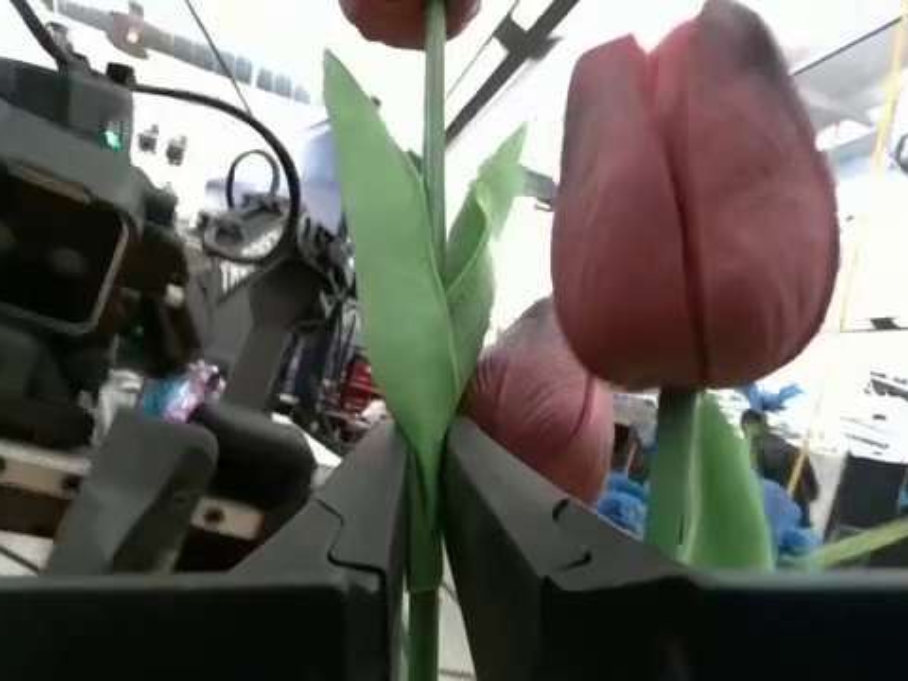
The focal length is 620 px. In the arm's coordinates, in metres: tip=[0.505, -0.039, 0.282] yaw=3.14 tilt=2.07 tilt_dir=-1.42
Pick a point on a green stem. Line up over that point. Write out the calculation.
Green stem: at (428, 426)
Going straight down, the gripper lands at: (425, 447)
Error right in the picture ≈ -0.001 m
Error up in the picture ≈ -0.011 m, after correcting for the viewing angle (in raw pixels, the point is above the landing spot)
Picture right, in the arm's axes = (cos(yaw), sin(yaw)) = (cos(3.14), sin(3.14)) = (-1.000, 0.002)
Picture up, in the arm's axes = (-sin(yaw), cos(yaw)) = (-0.002, -1.000)
Move = error right × picture right + error up × picture up = -0.001 × (-1.000, 0.002) + (-0.011) × (-0.002, -1.000) = (0.001, 0.011) m
Goal = tip + move = (0.505, -0.039) + (0.001, 0.011) = (0.506, -0.028) m
Length of the move = √(0.001² + 0.011²) = 0.011 m
Lined up before moving (within 0.02 m)? 0.011 < 0.02, so yes
